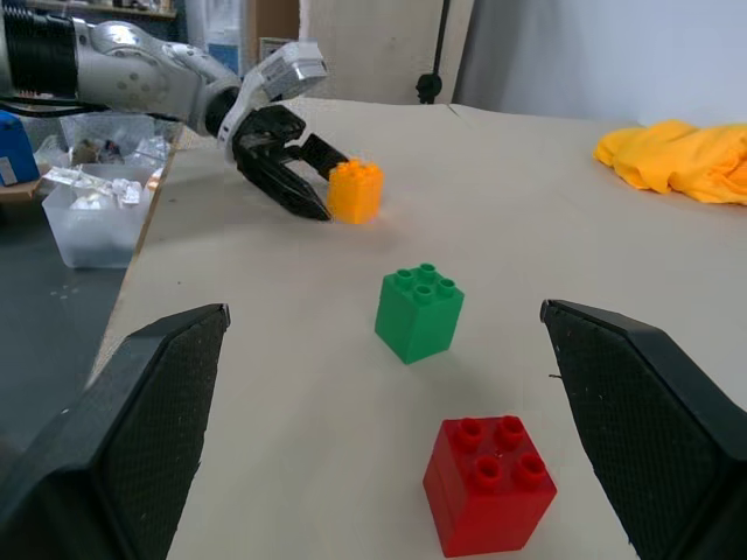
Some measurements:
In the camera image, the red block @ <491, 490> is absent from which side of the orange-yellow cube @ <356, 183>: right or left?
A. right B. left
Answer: B
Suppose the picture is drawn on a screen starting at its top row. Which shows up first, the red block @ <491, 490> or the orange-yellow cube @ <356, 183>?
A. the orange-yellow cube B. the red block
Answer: A
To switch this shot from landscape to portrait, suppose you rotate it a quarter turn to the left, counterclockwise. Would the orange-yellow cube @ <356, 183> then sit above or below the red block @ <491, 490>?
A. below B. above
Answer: A
